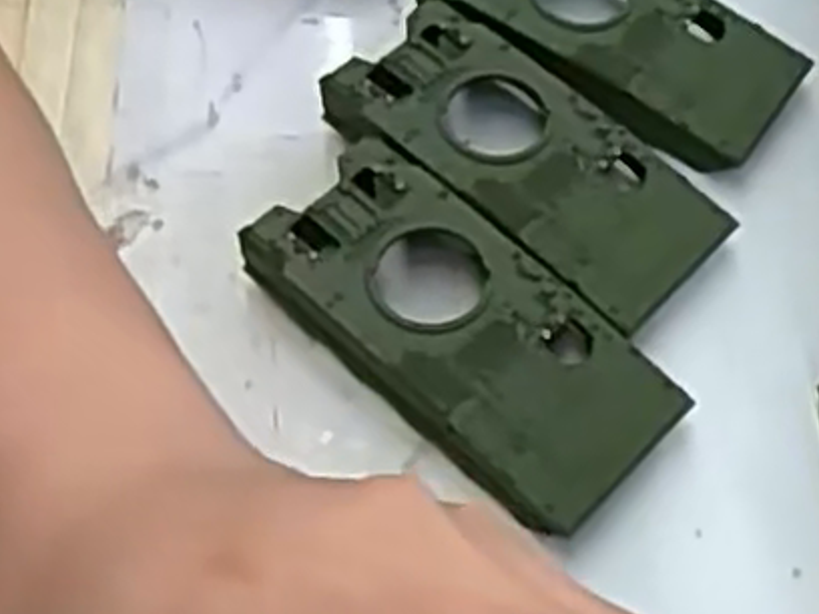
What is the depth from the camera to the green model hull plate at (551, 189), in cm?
35.7
